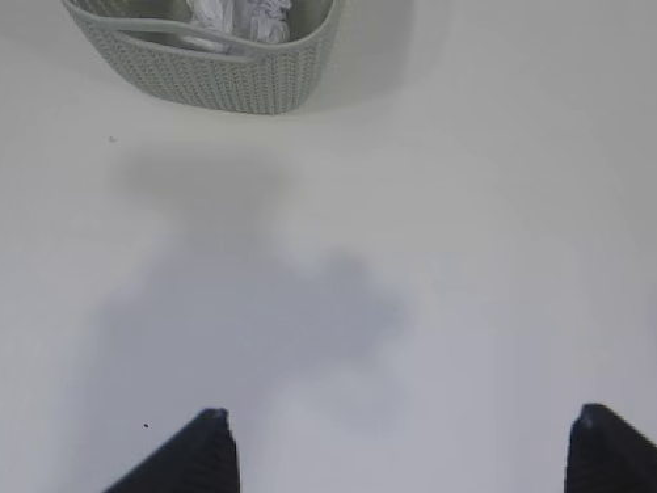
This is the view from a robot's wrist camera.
- For a straight-on approach to the basket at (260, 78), what lateral and vertical repositioning does the gripper need first, in centimeters? Reply in plain English.
- 7.4 centimetres to the left and 3.1 centimetres up in the gripper frame.
- Tell me whether the jaws would still fall short of the basket once pushed 38 centimetres along their axis.
- No
